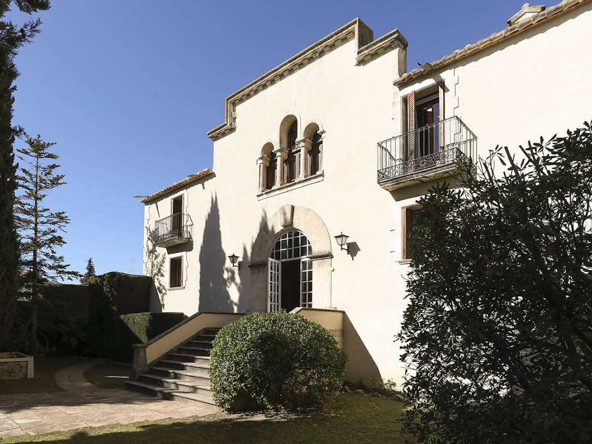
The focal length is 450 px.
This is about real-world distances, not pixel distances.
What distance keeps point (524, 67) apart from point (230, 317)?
32.6 feet

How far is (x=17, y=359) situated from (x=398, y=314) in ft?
34.4

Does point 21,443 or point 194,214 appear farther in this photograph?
point 194,214

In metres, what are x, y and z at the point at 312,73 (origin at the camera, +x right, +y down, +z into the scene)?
(0.48, -4.36, 13.37)

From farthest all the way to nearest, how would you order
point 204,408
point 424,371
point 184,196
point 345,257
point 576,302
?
point 184,196 > point 345,257 > point 204,408 > point 424,371 > point 576,302

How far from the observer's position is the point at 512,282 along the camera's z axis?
110 inches

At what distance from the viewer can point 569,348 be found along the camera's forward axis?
2.68 meters

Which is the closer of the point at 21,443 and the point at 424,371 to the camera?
the point at 424,371

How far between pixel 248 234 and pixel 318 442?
8.89m

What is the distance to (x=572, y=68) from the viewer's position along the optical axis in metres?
8.71

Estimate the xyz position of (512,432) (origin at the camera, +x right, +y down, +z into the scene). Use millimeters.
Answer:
(1307, 1270, 2808)

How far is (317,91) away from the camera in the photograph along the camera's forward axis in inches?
518

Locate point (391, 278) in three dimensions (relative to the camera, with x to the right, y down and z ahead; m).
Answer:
(2.21, 1.31, 10.65)

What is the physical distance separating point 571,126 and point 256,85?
9.40 meters

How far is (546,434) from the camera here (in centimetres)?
245

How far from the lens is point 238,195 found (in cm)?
1530

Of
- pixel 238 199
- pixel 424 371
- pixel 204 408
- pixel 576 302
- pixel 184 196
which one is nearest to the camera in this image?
pixel 576 302

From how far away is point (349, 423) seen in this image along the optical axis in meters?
7.52

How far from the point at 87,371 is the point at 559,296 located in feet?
49.1

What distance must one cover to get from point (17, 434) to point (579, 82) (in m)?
11.2

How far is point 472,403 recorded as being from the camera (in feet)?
10.4

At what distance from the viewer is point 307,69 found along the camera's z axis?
1350 cm

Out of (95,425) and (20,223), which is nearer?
(95,425)
